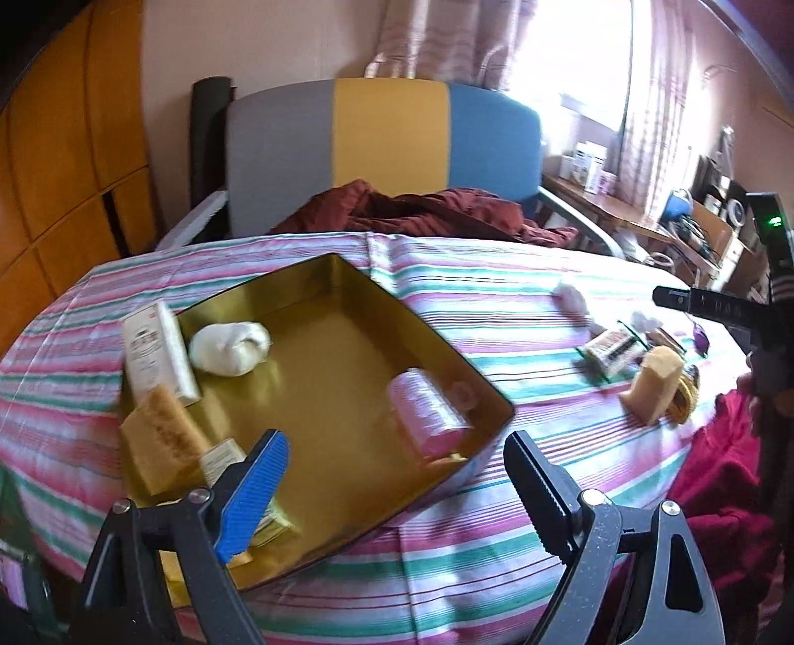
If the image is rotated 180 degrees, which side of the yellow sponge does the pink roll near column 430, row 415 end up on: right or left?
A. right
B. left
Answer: B
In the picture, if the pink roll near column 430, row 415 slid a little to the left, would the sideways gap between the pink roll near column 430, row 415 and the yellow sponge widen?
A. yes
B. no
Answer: B
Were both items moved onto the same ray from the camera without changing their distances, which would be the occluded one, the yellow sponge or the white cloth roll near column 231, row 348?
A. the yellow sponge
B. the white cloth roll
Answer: B
